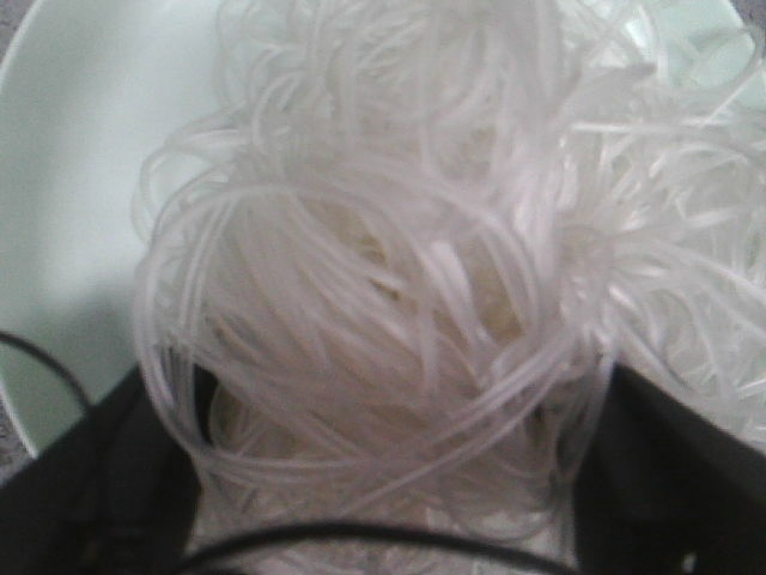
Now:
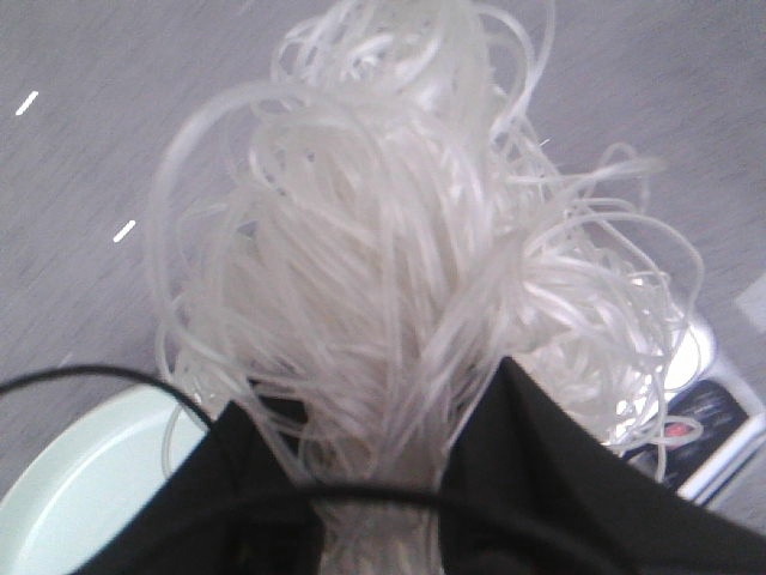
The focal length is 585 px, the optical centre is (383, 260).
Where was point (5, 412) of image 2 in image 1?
out of view
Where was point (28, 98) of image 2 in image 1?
out of view
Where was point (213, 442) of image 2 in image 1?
on the gripper
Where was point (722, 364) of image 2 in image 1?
out of view
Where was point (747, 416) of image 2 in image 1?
out of view
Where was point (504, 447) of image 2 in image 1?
on the gripper
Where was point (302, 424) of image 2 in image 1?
on the gripper
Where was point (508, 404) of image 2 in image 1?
on the gripper
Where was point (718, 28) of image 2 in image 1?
out of view
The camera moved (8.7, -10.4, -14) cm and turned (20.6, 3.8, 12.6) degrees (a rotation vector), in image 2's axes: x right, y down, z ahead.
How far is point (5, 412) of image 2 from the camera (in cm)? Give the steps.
Match in image 1: out of view, so can't triangulate
Depth by eye ≈ 29.1 cm
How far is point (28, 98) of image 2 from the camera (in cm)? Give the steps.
Match in image 1: out of view, so can't triangulate
Depth by eye ≈ 36.1 cm
